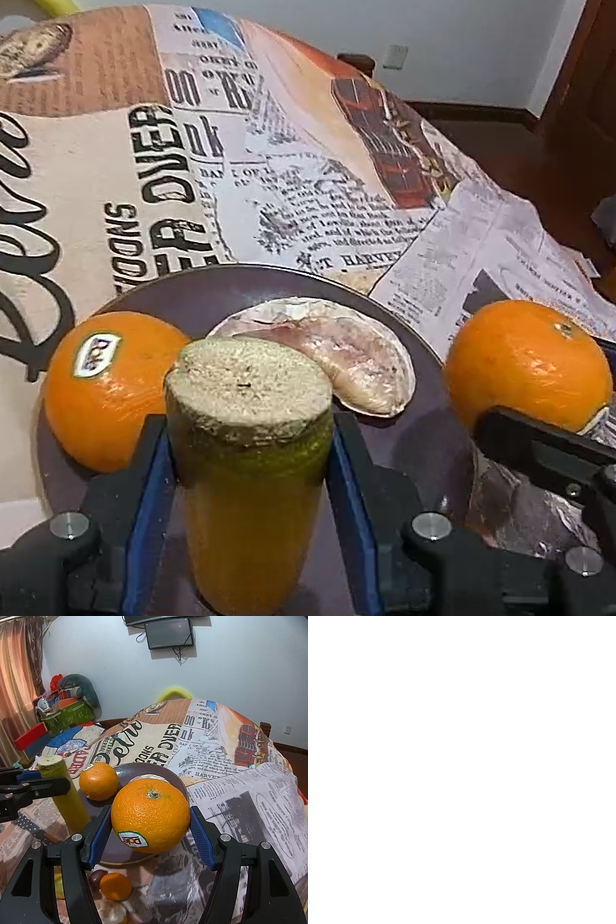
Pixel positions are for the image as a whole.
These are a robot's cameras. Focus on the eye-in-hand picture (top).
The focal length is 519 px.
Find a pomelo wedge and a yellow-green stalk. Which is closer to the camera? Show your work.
Pomelo wedge: at (337, 353), depth ~ 24.5 cm
Yellow-green stalk: at (250, 477), depth ~ 9.8 cm
Comparison: 9.8 < 24.5
Closer: yellow-green stalk
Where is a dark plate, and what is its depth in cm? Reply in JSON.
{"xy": [428, 428], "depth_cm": 23.1}
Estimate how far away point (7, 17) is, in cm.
106.8
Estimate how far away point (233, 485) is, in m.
0.100
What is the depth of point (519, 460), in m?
0.135
